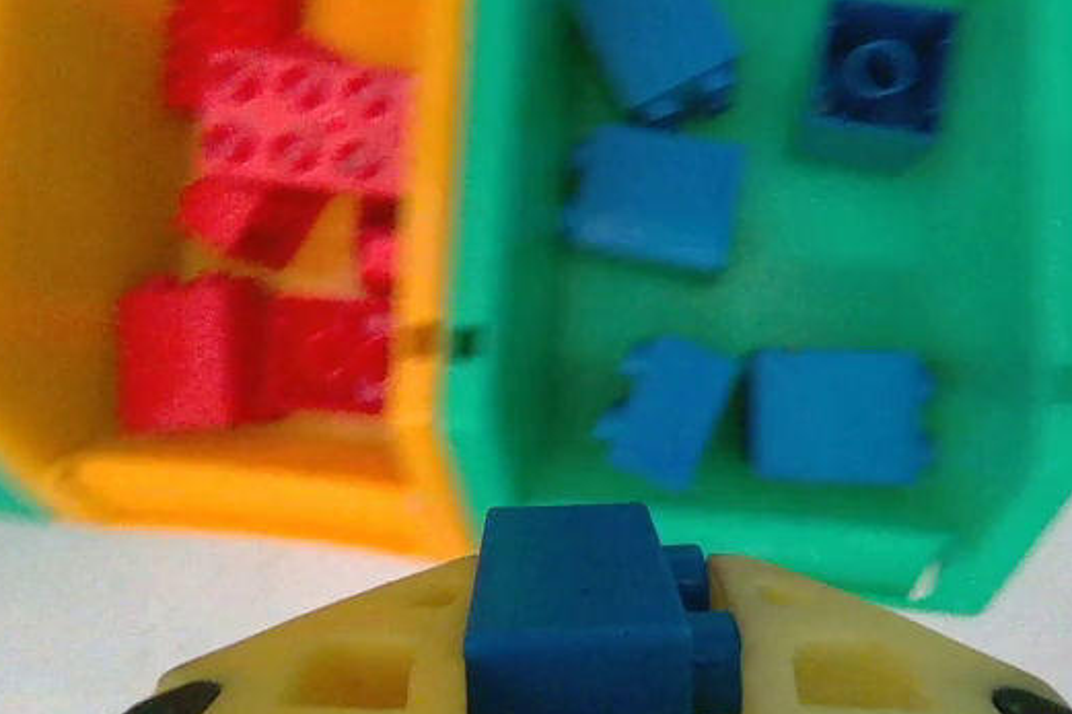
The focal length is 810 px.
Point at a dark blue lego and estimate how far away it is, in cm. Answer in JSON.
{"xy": [577, 638], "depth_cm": 6.8}
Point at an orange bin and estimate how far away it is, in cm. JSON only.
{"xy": [1, 124], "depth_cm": 18.4}
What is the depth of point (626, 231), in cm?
20.1
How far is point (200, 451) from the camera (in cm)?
21.0
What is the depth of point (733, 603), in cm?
7.8
